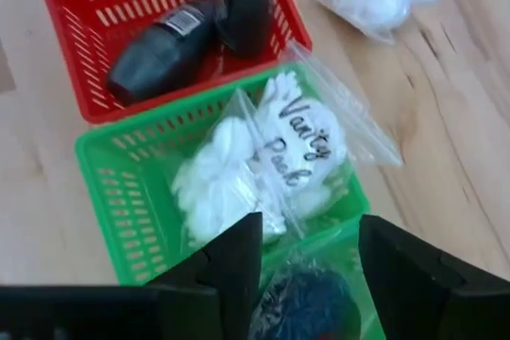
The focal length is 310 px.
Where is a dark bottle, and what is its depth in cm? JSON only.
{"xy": [245, 15], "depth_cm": 19.9}
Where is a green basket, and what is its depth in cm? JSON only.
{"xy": [133, 151], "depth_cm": 21.5}
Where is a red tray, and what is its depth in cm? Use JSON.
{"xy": [97, 24], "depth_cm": 23.9}
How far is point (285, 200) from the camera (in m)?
0.186
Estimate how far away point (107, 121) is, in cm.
18.5
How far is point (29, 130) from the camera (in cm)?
23.4
